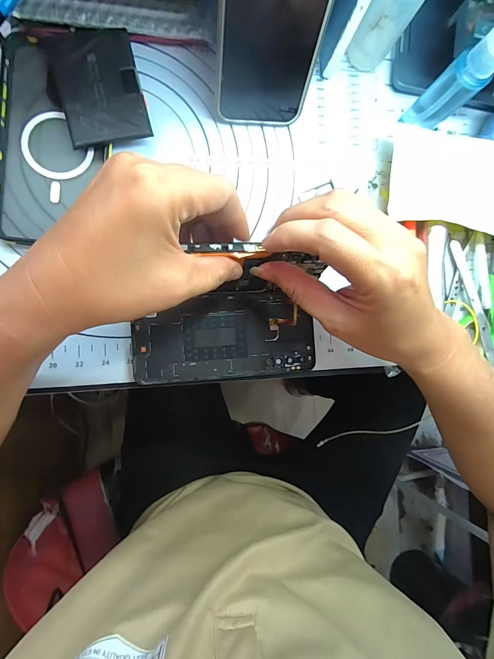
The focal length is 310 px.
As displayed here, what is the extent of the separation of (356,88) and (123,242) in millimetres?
295

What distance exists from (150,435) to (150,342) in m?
0.285

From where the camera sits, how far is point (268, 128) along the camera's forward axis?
28.3 centimetres

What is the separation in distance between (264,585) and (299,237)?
0.882 feet

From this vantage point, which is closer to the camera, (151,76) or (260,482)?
(151,76)

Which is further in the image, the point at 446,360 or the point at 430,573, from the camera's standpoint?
the point at 430,573

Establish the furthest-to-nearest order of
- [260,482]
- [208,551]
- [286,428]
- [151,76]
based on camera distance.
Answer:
[286,428] → [260,482] → [208,551] → [151,76]

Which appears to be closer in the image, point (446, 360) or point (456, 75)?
point (446, 360)

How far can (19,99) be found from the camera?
0.246m

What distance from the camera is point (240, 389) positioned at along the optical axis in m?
0.985

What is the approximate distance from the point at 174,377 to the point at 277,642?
0.634 ft

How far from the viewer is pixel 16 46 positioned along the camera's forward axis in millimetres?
244

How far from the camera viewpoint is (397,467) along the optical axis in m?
0.522

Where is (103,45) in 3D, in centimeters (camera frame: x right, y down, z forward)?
(-11.2, -22.2, 24.2)

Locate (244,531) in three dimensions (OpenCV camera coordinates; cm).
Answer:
(-0.3, 21.0, 32.2)

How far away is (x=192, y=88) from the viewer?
27.3cm

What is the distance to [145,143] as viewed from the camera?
0.862ft

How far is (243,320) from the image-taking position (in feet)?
0.906

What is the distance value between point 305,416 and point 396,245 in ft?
3.127

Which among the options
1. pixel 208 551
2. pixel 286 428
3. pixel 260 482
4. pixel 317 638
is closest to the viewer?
pixel 317 638

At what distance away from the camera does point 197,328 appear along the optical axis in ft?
0.882

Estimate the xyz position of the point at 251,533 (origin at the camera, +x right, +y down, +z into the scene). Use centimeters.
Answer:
(0.5, 21.1, 32.0)

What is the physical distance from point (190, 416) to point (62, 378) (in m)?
0.294
